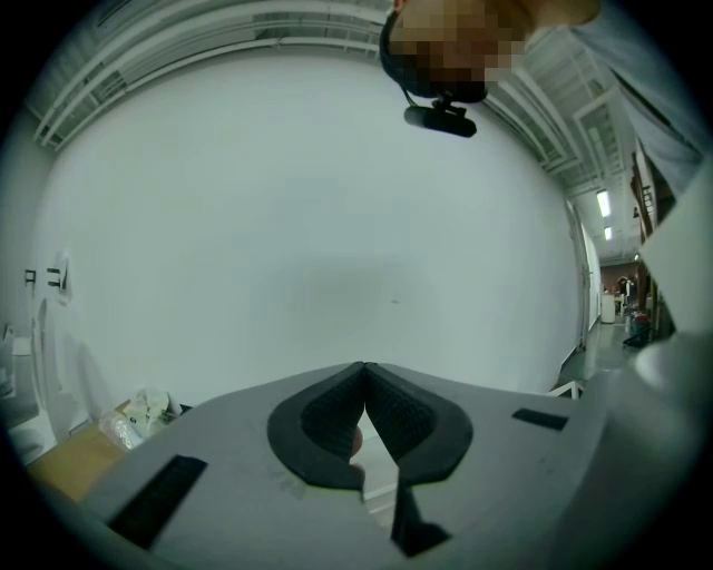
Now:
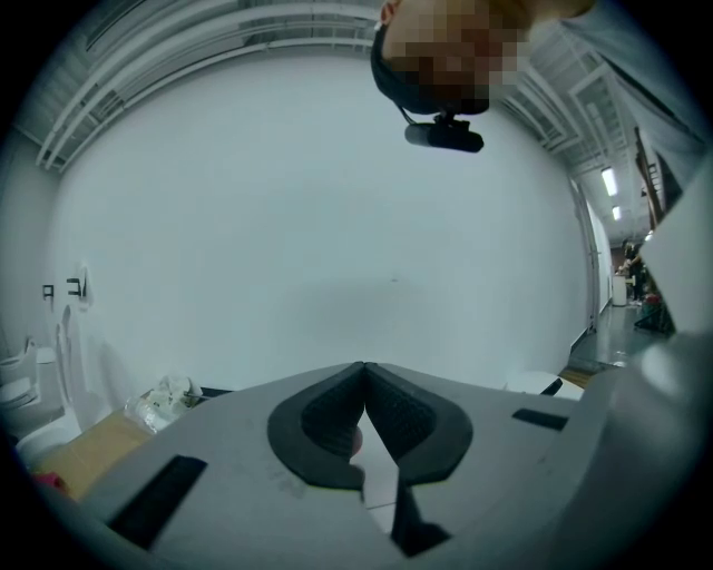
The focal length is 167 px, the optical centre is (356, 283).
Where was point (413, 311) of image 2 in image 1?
[413, 335]
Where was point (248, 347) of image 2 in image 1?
[231, 367]
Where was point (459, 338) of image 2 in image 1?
[457, 363]
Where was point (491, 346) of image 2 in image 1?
[487, 369]
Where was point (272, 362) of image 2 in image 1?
[257, 384]
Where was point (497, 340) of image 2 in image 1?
[493, 362]
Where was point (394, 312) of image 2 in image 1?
[393, 336]
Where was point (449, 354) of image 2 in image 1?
[446, 379]
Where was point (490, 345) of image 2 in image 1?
[486, 368]
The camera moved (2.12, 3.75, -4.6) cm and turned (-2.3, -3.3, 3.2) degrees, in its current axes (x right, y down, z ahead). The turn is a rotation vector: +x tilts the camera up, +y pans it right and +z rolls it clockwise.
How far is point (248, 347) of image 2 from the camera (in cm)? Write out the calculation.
In image 1: (231, 367)
Lens distortion: too large to triangulate
Depth by eye ≈ 45.8 cm
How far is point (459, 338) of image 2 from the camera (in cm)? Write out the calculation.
In image 1: (457, 363)
Lens distortion: too large to triangulate
Depth by eye ≈ 55.6 cm
